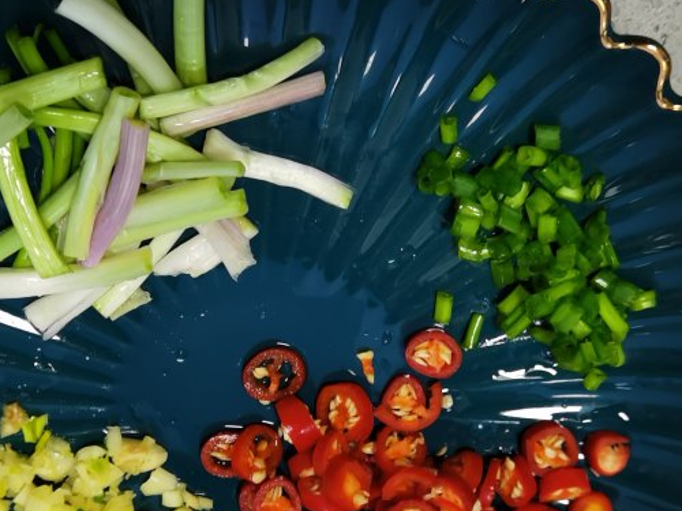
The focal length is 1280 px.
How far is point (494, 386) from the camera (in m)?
0.316
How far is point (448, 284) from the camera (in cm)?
31.1
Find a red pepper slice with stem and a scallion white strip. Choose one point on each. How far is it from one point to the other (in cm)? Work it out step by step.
Red pepper slice with stem: pixel (409, 404), depth ≈ 31.2 cm
Scallion white strip: pixel (233, 83), depth ≈ 28.3 cm
Difference across the image ≈ 8.3 cm
Depth difference = 31.2 - 28.3 = 2.9 cm
Total distance = √(difference across the image² + depth difference²) = √(8.3² + 2.9²) = 8.8 cm
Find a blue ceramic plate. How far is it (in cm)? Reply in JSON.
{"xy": [175, 367], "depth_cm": 31.4}
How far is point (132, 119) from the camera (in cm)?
28.1
